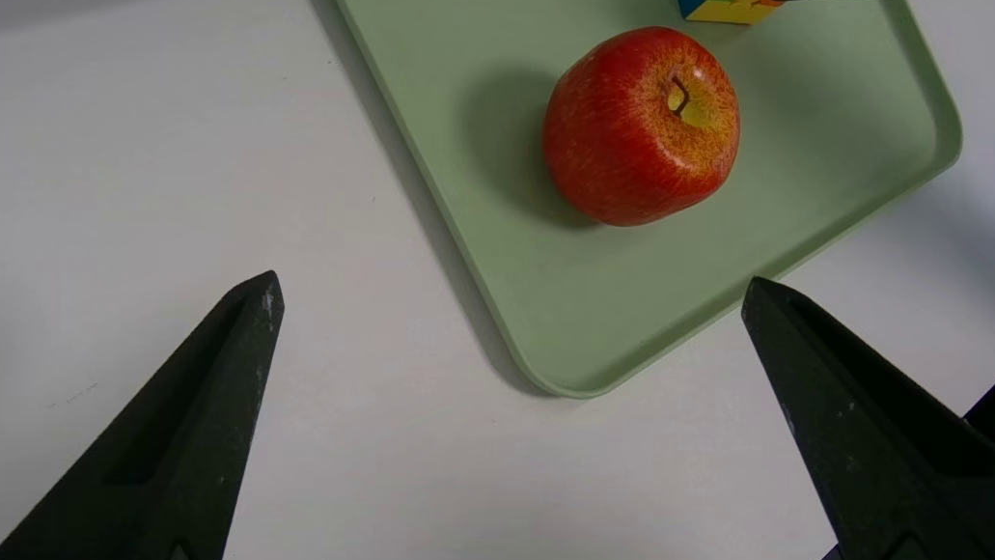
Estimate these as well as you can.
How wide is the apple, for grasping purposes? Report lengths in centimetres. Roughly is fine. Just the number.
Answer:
8
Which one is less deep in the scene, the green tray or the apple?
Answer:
apple
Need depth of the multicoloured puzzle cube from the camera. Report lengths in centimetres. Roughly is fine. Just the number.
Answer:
34
